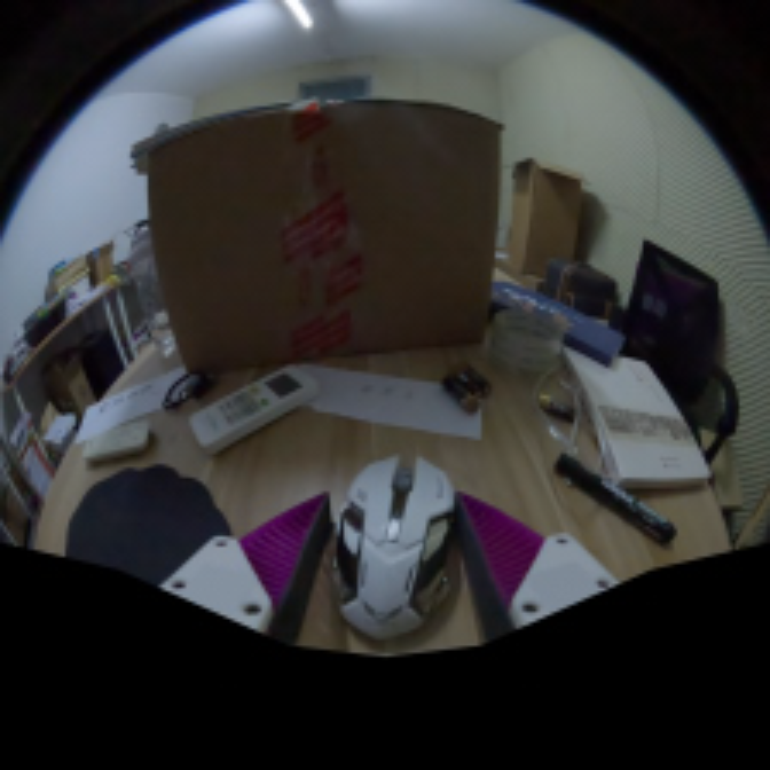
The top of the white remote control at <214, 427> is 19 mm above the tabletop.
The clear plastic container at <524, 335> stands 50 mm high.
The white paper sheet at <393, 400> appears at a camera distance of 303 mm.
